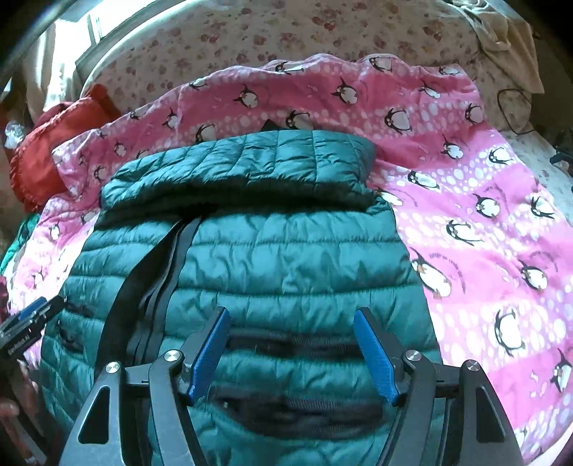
Guess how far the spot at <233, 408> is from the lens. Tell me briefly.
Estimated at 11.0 cm.
Guess how far the spot at <379, 205> is from the lens. Tell me briefly.
Estimated at 20.8 cm.
Guess how far the spot at <297, 364> is from the lens. Tell me briefly.
Estimated at 12.6 cm.
Guess how far the spot at <288, 82> is from the lens. Tell me briefly.
Estimated at 30.8 cm.
